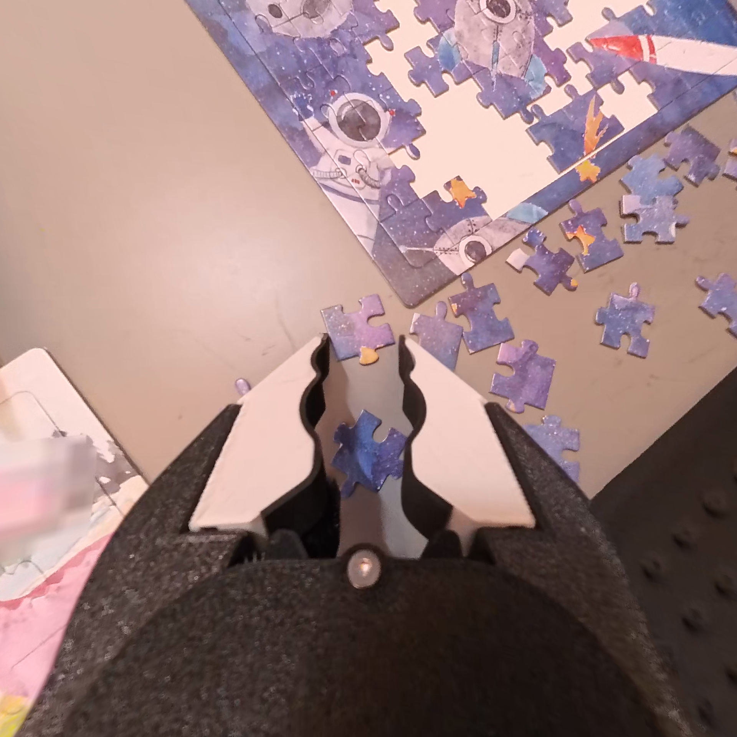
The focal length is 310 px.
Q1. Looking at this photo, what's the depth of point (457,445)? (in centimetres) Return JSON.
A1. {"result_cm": 8.0}

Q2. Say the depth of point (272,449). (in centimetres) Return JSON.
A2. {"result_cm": 7.8}

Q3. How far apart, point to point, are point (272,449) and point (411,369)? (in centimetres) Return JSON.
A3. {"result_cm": 6.2}

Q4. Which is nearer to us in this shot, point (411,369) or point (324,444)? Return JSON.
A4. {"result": "point (411,369)"}

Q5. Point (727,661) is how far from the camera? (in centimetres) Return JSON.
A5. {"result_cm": 12.8}

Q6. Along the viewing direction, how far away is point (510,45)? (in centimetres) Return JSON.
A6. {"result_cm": 18.4}

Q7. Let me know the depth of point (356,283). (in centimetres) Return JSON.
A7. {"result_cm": 15.9}

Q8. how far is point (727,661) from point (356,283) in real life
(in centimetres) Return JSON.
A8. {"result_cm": 22.9}

